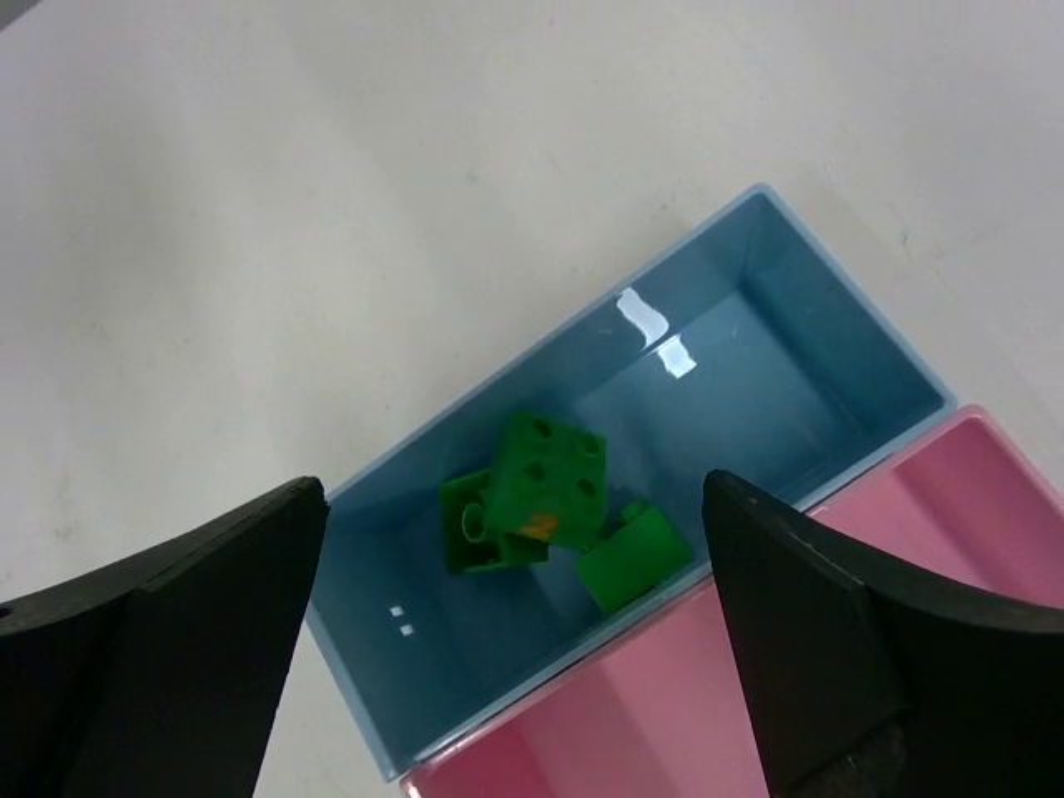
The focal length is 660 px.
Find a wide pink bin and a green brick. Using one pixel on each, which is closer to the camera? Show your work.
Wide pink bin: at (644, 722), depth ≈ 21.9 cm
Green brick: at (644, 552), depth ≈ 19.7 cm
Comparison: 19.7 < 21.9
Closer to the camera: green brick
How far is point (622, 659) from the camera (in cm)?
22.3
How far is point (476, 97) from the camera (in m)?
0.280
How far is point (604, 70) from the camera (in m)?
0.267
